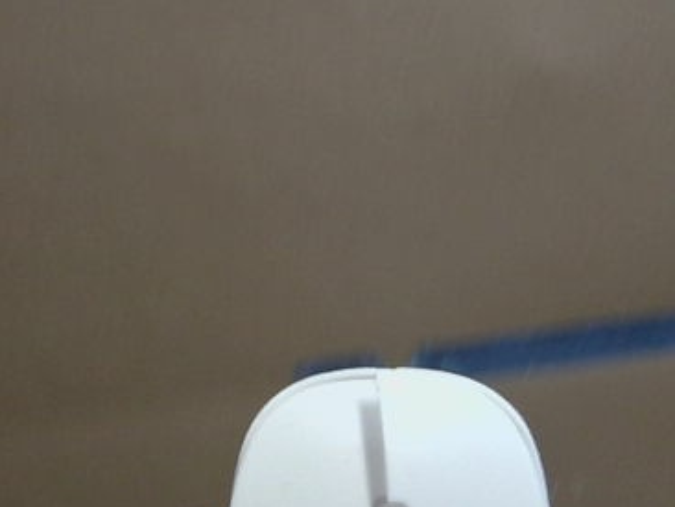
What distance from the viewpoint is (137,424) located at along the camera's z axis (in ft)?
0.687

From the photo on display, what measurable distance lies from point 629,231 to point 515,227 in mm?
30

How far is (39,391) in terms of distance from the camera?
0.680ft

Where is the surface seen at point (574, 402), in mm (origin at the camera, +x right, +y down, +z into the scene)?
(60, 38, 221)

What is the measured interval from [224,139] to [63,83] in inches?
1.64

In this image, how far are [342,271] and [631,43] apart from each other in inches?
3.83

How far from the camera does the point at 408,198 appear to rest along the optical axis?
218 mm

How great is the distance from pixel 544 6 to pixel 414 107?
4.4 centimetres

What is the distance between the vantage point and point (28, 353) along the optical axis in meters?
0.207

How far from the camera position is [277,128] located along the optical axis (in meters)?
0.216

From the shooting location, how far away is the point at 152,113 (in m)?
0.213

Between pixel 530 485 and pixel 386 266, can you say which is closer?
pixel 530 485

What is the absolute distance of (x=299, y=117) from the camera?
21.6 cm

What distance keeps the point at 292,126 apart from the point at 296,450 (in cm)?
9.5

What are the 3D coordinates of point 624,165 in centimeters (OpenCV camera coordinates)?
(7.5, -2.3, 22.4)

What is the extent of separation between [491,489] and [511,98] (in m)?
0.112

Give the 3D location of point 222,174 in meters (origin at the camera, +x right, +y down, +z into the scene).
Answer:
(-0.029, -0.020, 0.214)

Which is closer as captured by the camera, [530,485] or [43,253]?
[530,485]

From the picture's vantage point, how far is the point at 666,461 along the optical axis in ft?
0.730

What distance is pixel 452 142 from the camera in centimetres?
22.0

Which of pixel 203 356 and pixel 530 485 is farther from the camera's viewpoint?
pixel 203 356
